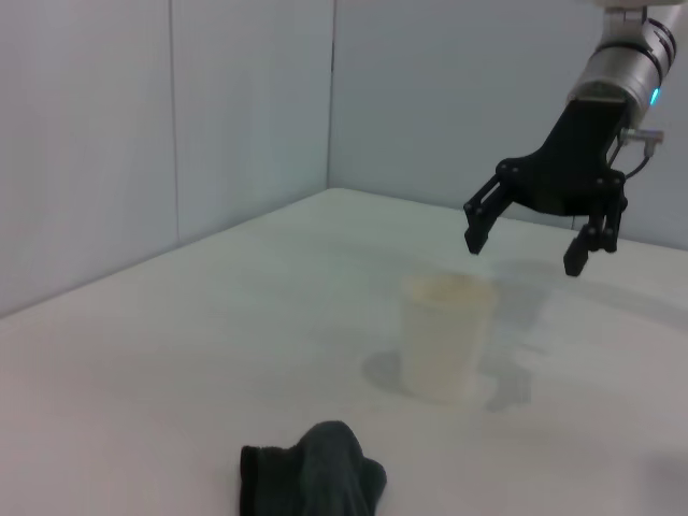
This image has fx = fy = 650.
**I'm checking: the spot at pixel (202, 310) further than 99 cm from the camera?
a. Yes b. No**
b

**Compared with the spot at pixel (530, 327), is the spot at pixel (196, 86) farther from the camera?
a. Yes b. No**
a

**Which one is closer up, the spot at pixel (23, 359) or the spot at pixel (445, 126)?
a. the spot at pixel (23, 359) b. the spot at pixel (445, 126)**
a

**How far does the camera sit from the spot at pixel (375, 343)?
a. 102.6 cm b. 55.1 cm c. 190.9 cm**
b

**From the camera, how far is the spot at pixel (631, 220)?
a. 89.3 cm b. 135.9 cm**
a

